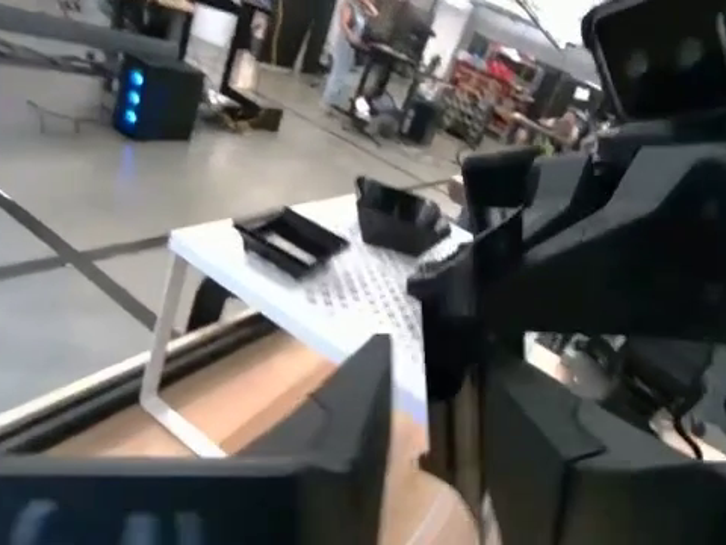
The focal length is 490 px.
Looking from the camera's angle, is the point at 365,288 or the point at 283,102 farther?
the point at 283,102

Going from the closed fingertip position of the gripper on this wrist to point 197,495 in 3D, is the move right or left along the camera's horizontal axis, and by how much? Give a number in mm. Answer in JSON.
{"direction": "left", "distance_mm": 28}

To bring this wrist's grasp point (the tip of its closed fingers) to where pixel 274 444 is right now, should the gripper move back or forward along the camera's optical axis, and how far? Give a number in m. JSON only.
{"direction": "back", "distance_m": 0.048}

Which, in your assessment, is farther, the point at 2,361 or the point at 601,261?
the point at 2,361

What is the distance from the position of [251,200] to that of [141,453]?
2.691m

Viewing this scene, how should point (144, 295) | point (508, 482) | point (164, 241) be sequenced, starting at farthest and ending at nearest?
1. point (164, 241)
2. point (144, 295)
3. point (508, 482)

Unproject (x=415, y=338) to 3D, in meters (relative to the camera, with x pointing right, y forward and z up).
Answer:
(0.034, 0.312, -0.042)

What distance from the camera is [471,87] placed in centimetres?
475.5

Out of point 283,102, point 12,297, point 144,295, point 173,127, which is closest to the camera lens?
point 12,297

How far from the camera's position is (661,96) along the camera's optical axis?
165 mm

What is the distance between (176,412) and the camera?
1.277ft

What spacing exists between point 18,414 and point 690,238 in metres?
0.390

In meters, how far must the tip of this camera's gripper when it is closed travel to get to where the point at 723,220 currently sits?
0.087

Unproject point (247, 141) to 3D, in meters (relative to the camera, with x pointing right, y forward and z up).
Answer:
(-0.898, 3.898, 1.023)

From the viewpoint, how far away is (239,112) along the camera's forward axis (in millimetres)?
3997

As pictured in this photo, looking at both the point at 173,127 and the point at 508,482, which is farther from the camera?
the point at 173,127

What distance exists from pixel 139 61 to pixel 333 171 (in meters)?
1.552

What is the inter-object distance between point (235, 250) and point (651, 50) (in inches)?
9.88

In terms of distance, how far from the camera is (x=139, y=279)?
6.289 ft

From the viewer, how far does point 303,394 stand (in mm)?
462

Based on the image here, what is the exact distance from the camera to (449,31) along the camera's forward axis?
463.0cm

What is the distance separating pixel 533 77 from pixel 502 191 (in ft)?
16.355

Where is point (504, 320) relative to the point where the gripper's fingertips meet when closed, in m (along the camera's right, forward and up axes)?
(0.021, 0.019, 0.007)

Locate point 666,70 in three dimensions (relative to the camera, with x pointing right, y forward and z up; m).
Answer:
(0.103, 0.159, 0.068)

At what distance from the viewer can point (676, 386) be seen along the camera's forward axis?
475mm

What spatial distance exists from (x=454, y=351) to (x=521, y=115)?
5.114 m

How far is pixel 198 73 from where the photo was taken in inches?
126.06
